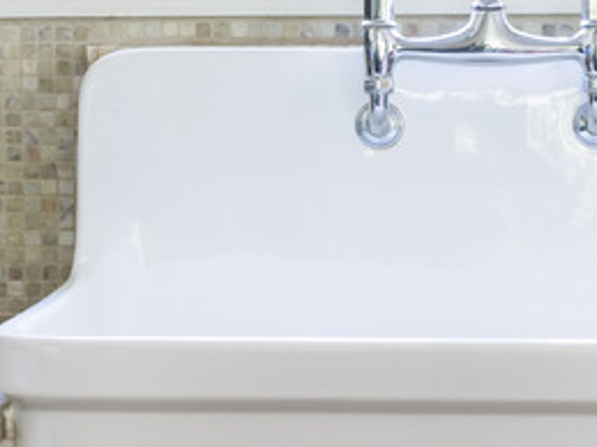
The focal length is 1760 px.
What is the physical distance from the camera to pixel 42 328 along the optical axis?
1.63m

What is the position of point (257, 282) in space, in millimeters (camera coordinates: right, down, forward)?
(-43, 62, 1891)

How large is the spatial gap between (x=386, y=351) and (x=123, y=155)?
591 mm

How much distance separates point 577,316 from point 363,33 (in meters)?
0.38

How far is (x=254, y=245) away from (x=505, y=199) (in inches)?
10.8

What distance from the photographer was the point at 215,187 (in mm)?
1905

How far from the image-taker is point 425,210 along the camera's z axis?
1883mm

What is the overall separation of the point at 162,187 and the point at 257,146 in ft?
0.36

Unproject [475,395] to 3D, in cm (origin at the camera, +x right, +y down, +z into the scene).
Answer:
(14, 14, 142)

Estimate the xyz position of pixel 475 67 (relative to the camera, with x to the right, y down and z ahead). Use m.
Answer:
(0.19, -0.17, 1.88)

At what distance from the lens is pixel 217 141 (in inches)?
75.1

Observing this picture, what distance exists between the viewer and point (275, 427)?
1.46 m

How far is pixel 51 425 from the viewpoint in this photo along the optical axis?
1.49 metres

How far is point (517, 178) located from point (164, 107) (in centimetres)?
39

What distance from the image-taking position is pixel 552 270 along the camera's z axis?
1862mm

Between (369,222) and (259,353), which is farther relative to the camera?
(369,222)

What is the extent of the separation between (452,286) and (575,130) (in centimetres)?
21

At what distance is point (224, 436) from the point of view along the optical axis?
1.47 meters

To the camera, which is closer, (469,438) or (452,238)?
(469,438)

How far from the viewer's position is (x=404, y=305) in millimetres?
1880

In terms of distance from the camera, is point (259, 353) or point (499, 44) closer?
point (259, 353)
